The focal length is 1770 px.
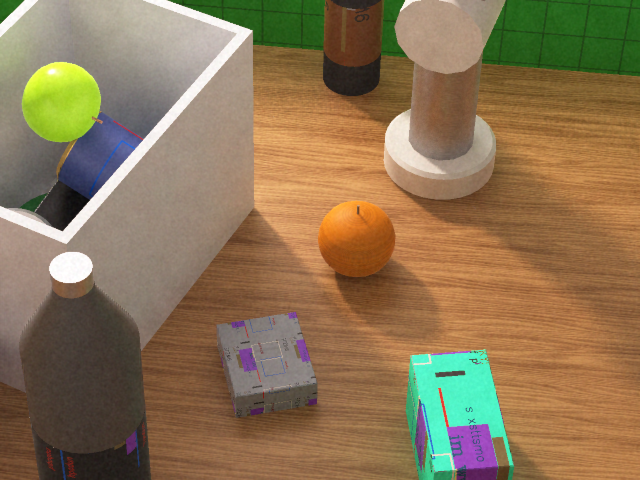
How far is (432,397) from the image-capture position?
1.471m

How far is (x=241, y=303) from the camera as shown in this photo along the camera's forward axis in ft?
5.389

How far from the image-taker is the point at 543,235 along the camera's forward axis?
1.712 metres

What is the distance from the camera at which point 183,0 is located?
2112 mm

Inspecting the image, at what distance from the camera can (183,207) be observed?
1572 mm

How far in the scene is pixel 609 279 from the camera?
5.490 ft

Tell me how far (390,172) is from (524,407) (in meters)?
0.308

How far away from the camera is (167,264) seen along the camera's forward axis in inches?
62.38

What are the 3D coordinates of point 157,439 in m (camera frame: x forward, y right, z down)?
(1.530, -0.140, 0.172)

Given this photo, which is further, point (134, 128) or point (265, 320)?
point (134, 128)

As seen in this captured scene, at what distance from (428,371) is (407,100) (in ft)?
1.436

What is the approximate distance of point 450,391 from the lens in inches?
58.10

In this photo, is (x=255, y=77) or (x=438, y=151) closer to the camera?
(x=438, y=151)

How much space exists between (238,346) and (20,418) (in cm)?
20.0

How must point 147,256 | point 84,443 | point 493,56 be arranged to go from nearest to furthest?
1. point 84,443
2. point 147,256
3. point 493,56

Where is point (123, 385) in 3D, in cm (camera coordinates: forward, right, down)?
(129.2, -14.3, 10.6)

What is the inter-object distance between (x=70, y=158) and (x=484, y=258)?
0.403 metres
